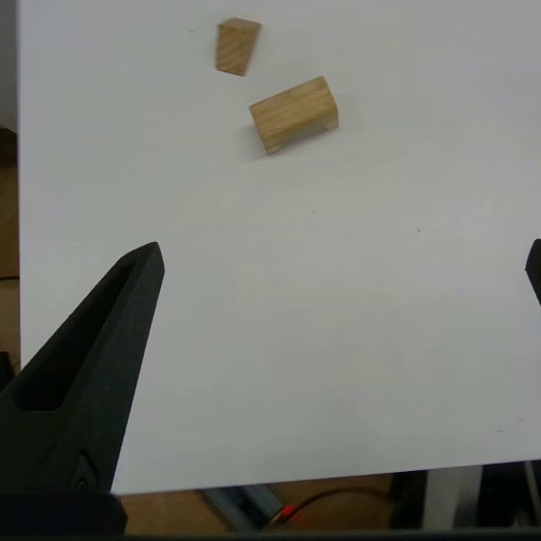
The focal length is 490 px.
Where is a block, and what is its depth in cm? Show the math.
Position in the image: (297, 111)
Edges: (258, 130), (333, 99)
Span in the image = sqrt((333 - 258)**2 + (130 - 99)**2) = 81 px
Physical span ~ 5.9 cm
Distance from the camera = focal length * physical span / span in the image = 490 * 5.9 / 81 = 35.7 cm
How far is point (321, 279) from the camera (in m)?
0.361
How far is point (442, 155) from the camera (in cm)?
36.8
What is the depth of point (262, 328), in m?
0.359
